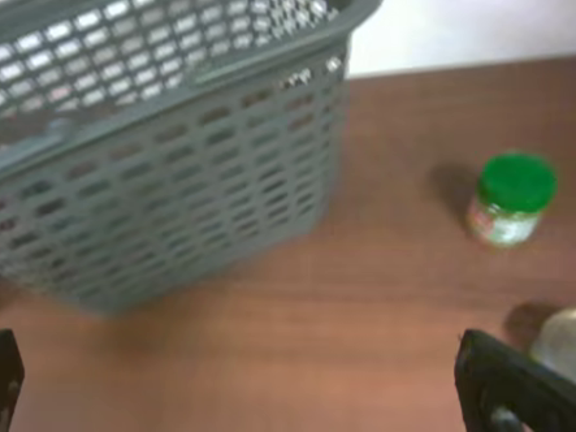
Tell me whether the green-lidded jar located at (515, 186) sits left of the fingers.
(1) No (2) Yes
Answer:
(1)
Work out how far the green-lidded jar located at (515, 186) is from the camera's viewpoint.
(1) 1097 millimeters (2) 411 millimeters (3) 671 millimeters
Answer:
(2)
